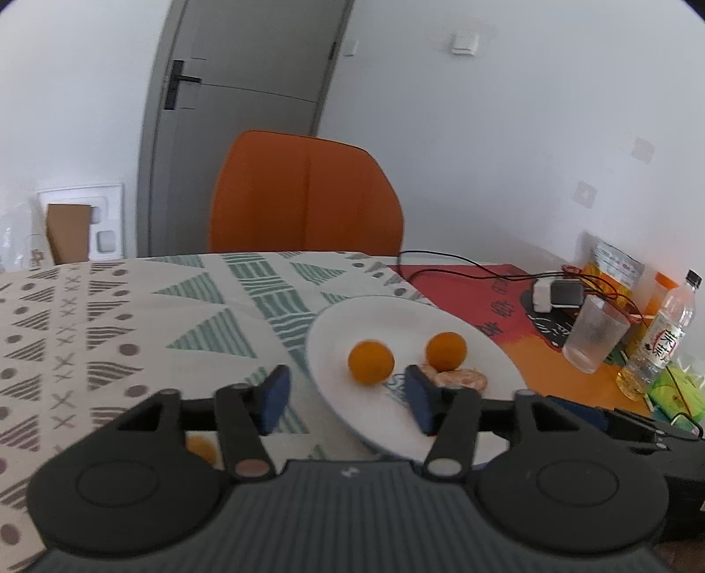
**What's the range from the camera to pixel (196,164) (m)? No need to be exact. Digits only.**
1.32

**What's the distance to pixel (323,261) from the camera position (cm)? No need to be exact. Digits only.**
48

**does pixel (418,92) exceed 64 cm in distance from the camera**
Yes

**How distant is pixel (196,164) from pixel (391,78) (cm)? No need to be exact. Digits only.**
95

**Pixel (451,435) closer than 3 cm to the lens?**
No

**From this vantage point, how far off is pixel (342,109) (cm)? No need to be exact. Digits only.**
138

